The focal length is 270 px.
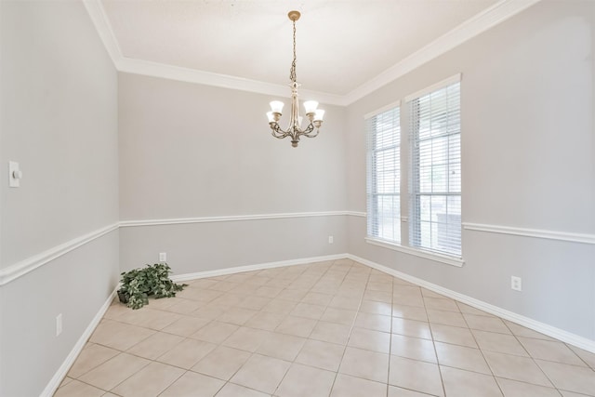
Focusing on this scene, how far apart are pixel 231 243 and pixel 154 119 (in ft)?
6.44

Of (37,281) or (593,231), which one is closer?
(37,281)

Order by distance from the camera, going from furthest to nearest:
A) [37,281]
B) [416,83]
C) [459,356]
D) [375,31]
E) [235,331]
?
1. [416,83]
2. [375,31]
3. [235,331]
4. [459,356]
5. [37,281]

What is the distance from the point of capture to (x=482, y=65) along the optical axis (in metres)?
2.62

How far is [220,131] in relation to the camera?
3832 mm

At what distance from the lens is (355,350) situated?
2010 millimetres

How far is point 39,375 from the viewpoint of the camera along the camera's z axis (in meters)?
1.46

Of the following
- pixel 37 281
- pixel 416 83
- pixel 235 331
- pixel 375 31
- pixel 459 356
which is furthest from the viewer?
pixel 416 83

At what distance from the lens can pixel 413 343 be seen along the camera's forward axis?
6.84 ft

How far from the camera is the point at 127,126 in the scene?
10.9 feet

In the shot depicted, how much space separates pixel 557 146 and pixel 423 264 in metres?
1.79

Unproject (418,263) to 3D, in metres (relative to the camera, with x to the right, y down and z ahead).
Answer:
(1.54, 0.82, 3.37)

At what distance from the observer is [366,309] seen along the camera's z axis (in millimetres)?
2734

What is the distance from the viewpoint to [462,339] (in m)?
2.13

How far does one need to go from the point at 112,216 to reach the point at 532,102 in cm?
427

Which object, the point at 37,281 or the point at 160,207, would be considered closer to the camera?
the point at 37,281

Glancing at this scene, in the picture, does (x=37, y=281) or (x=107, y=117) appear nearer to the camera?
(x=37, y=281)

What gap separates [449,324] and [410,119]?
241 cm

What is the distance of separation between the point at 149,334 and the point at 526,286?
3291 mm

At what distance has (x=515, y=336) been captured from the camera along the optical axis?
7.12ft

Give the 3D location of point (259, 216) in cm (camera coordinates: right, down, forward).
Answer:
(-58, 27, 409)

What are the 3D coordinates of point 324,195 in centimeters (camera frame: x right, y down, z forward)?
(47, -5, 460)

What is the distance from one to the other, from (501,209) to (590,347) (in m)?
1.15
